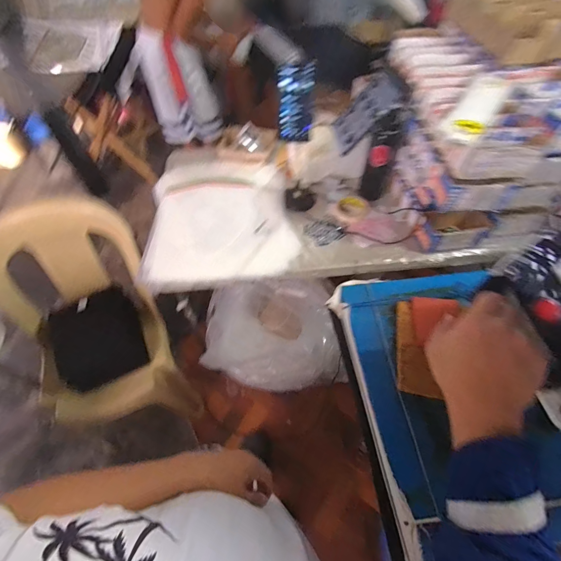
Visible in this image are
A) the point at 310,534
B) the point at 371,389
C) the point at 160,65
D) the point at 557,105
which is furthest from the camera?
the point at 160,65

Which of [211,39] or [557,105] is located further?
[211,39]

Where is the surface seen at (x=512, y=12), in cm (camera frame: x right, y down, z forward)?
(58.8, -68.0, 82.0)

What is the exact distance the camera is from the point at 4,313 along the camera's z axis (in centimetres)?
166.1

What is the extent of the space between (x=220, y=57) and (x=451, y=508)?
2831mm

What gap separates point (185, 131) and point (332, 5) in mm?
1315

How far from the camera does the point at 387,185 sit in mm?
1043

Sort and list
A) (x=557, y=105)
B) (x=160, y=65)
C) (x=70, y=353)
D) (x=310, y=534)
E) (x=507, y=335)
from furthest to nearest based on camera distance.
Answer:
1. (x=160, y=65)
2. (x=310, y=534)
3. (x=70, y=353)
4. (x=557, y=105)
5. (x=507, y=335)

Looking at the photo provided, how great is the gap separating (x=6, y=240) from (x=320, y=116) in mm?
1276

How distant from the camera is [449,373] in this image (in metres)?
0.331

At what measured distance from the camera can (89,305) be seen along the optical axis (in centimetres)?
110.4

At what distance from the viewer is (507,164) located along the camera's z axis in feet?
2.279

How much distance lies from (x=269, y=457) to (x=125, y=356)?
73.3 centimetres

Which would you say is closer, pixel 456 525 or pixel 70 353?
pixel 456 525

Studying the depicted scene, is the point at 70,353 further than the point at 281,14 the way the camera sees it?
No

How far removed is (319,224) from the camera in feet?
3.242

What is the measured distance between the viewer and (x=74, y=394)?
1.023m

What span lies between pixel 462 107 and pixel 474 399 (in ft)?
2.318

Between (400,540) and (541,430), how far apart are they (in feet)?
0.784

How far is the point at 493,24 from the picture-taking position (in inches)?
34.05

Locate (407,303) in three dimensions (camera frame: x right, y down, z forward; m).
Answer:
(0.229, 0.042, 0.585)

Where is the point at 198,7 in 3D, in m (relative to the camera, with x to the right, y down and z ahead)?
(-0.341, -1.131, 1.341)

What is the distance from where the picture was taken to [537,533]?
0.815ft
